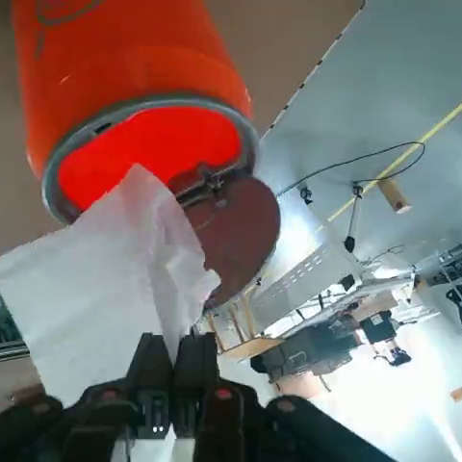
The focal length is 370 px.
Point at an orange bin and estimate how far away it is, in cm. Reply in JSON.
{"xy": [129, 82], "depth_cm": 21.7}
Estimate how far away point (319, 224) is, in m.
2.475
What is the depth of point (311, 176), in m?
2.237
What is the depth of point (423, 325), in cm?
516.4
